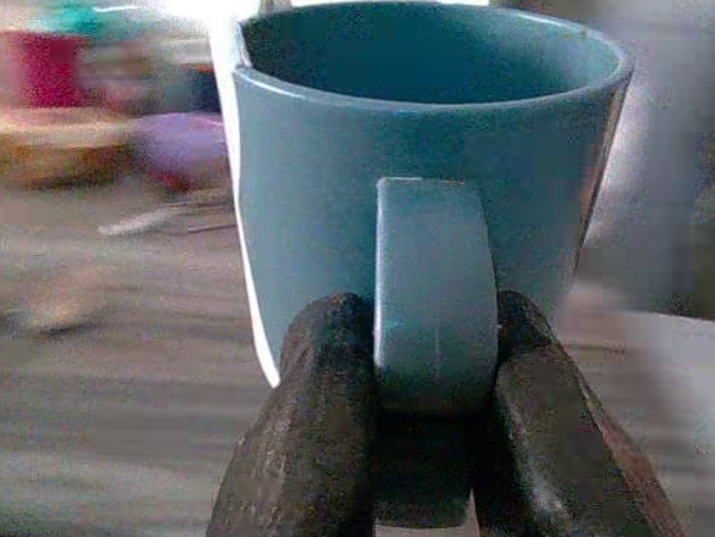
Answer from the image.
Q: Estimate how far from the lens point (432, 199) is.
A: 3.2 inches.
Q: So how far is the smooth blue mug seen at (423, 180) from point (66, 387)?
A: 10.9 inches.
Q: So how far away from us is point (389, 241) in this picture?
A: 3.0 inches.
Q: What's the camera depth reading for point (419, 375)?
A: 2.6 inches.
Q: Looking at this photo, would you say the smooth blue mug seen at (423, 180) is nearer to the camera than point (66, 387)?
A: Yes.
